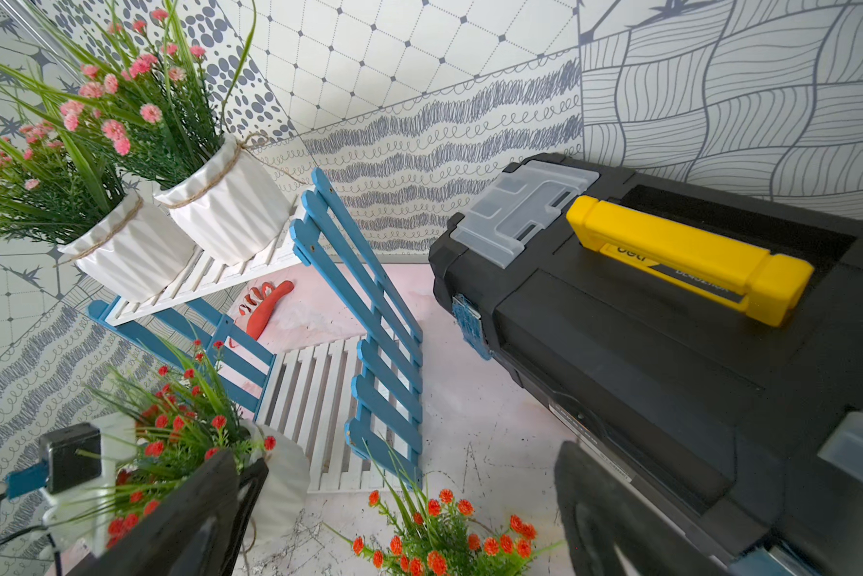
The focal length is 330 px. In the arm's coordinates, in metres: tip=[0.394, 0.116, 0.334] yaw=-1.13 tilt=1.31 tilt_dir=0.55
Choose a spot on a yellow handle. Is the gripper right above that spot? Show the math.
Yellow handle: at (728, 270)
Where the gripper would land: (504, 568)
Gap right in the picture ~ 0.158 m
Gap up in the picture ~ 0.096 m
Picture right, in the arm's axes = (cos(yaw), sin(yaw)) = (cos(-1.13), sin(-1.13)) = (0.427, -0.904)
Picture up, in the arm's axes = (-sin(yaw), cos(yaw)) = (0.904, 0.427)
Move = gap right * picture right + gap up * picture up = 0.158 * (0.427, -0.904) + 0.096 * (0.904, 0.427) = (0.154, -0.102) m
New position = tip + move = (0.394, 0.116) + (0.154, -0.102) = (0.548, 0.014) m
Distance to move = sqrt(0.154**2 + (-0.102)**2) = 0.185 m
Lined up (within 0.02 m)? 0.185 >= 0.02, so no
